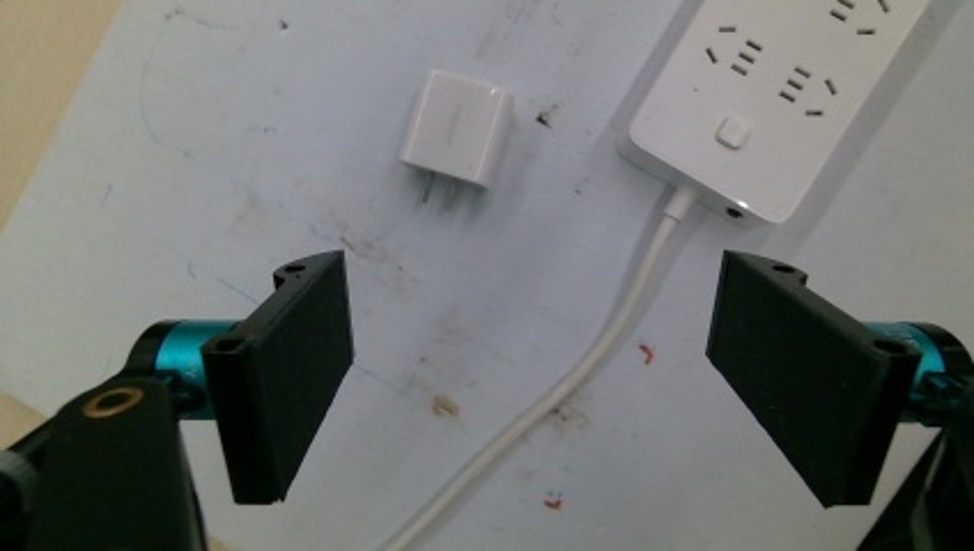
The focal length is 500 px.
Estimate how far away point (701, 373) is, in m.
0.262
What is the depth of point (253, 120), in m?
0.279
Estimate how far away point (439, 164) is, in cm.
25.0
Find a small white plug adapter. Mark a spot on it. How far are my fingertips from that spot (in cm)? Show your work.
Where the fingertips would meet: at (529, 308), depth ≈ 11.4 cm
Small white plug adapter: at (455, 129), depth ≈ 25.0 cm
Forward = object depth - fingertip depth = 25.0 - 11.4 = 13.6 cm
Right of the fingertips ≈ -2.5 cm
Down from the fingertips ≈ -8.1 cm
Total distance = √(forward² + right² + down²) = √(13.6² + (-2.5)² + (-8.1)²) = 16.0 cm
